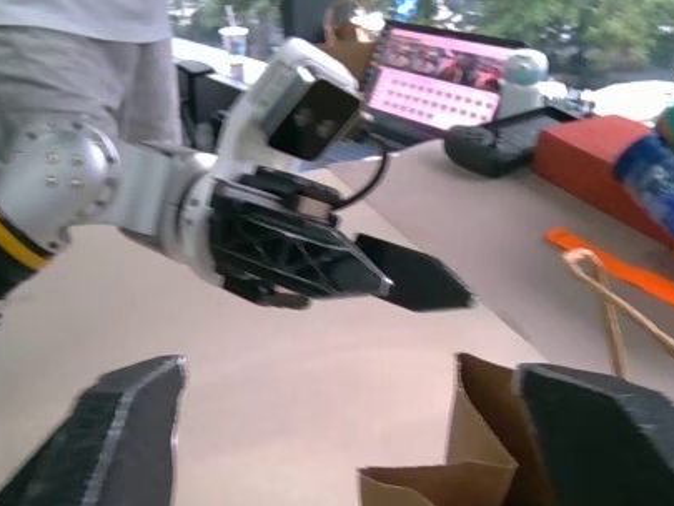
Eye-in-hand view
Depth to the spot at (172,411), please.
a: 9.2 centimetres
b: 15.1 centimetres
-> a
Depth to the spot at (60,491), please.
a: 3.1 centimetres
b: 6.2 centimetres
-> b
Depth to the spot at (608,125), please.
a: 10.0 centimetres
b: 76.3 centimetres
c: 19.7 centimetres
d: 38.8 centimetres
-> b
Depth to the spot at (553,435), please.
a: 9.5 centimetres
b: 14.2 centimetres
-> a
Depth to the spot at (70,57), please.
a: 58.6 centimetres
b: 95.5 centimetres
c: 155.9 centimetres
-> b
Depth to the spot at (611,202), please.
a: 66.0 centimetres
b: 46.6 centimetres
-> a
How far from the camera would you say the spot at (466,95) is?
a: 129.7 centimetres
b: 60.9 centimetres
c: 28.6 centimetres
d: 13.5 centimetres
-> a
